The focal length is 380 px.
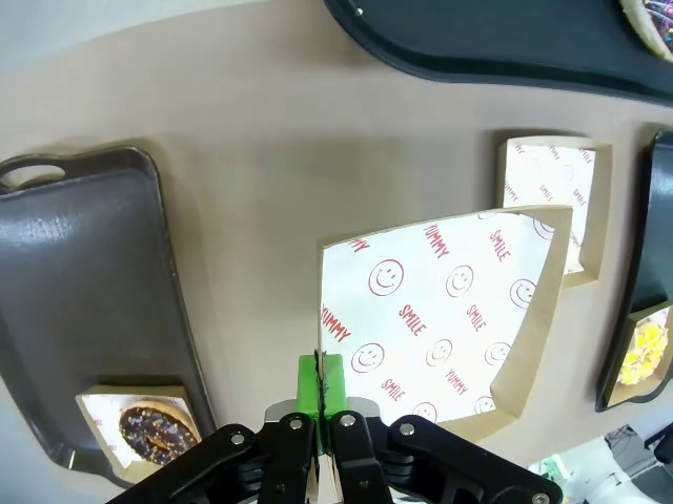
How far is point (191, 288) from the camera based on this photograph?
1.062 feet

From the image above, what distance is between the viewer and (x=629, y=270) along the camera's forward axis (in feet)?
1.192

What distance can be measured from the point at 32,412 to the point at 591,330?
71.9cm

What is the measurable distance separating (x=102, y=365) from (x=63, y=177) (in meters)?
0.199

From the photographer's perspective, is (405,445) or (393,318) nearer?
(405,445)

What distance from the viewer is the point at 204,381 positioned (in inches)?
13.98

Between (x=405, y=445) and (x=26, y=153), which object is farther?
(x=26, y=153)

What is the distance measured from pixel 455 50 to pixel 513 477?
0.989ft

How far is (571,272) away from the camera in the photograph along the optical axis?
1.159 ft

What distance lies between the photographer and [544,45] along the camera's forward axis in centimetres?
27.0

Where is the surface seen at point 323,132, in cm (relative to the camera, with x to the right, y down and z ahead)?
(-1.0, -9.8, 28.9)

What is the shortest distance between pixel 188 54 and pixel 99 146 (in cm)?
10.9

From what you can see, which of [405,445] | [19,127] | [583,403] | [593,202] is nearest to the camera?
[405,445]

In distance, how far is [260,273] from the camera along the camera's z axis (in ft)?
1.065

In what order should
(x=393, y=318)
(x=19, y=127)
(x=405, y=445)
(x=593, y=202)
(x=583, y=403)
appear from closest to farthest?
1. (x=405, y=445)
2. (x=393, y=318)
3. (x=19, y=127)
4. (x=593, y=202)
5. (x=583, y=403)

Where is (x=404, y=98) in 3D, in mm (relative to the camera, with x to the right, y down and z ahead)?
(55, -128, 284)

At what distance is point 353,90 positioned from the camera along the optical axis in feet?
0.917

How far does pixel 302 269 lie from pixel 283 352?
88 mm

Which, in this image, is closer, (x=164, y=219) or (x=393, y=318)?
(x=393, y=318)

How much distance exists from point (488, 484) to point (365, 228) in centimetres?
25.9

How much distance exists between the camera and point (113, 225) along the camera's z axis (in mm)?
295

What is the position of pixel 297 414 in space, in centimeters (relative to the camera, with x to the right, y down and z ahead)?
(-1.1, 4.5, 10.1)

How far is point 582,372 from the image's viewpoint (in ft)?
1.358
